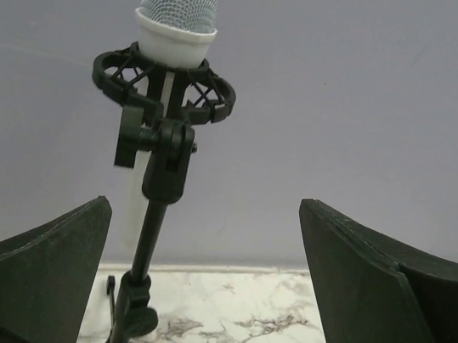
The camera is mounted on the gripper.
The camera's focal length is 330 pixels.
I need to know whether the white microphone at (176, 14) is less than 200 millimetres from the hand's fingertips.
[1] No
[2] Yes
2

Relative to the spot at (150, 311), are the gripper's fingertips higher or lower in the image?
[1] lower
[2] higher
2

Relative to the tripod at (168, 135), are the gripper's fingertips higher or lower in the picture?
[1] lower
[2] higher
1

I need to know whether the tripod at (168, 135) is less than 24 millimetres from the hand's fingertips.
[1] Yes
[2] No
2

